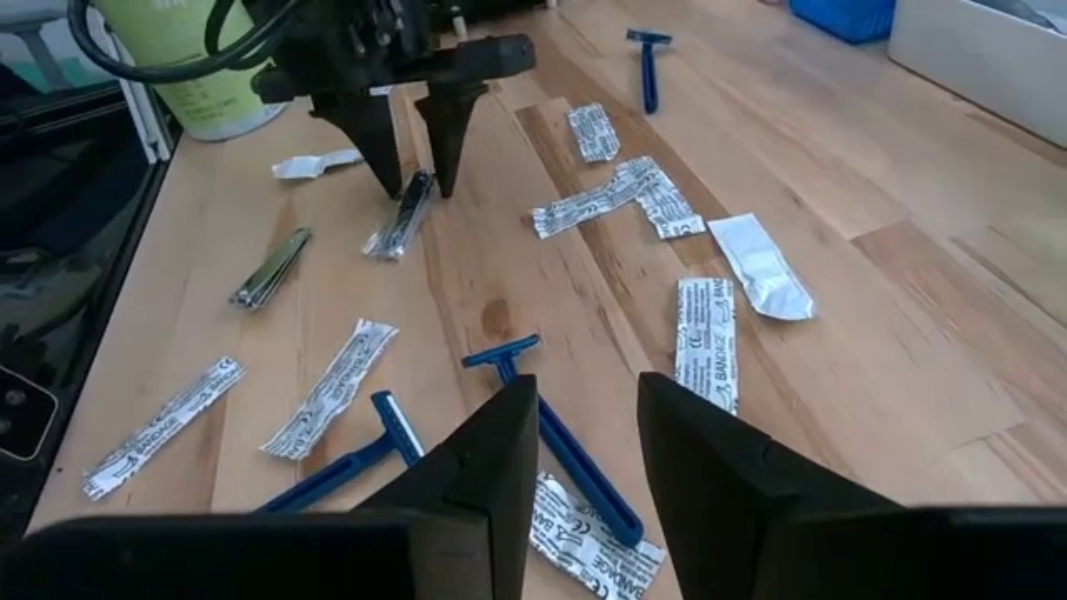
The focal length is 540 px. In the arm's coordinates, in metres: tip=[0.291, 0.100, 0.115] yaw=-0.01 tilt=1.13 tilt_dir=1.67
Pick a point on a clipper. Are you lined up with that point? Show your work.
Clipper: pixel (400, 220)
Where the gripper would land if it went straight down: (651, 581)
Error right in the picture ≈ -0.138 m
Error up in the picture ≈ 0.237 m
Picture right, in the arm's axes = (cos(yaw), sin(yaw)) = (cos(-0.01), sin(-0.01)) = (1.000, -0.010)
Picture up, in the arm's axes = (-sin(yaw), cos(yaw)) = (0.010, 1.000)
Move = error right · picture right + error up · picture up = -0.138 · (1.000, -0.010) + 0.237 · (0.010, 1.000) = (-0.136, 0.238) m
New position = tip + move = (0.291, 0.100) + (-0.136, 0.238) = (0.155, 0.338) m
Length of the move = √((-0.136)² + 0.238²) = 0.274 m
Lined up (within 0.02 m)? 0.274 ≥ 0.02, so no
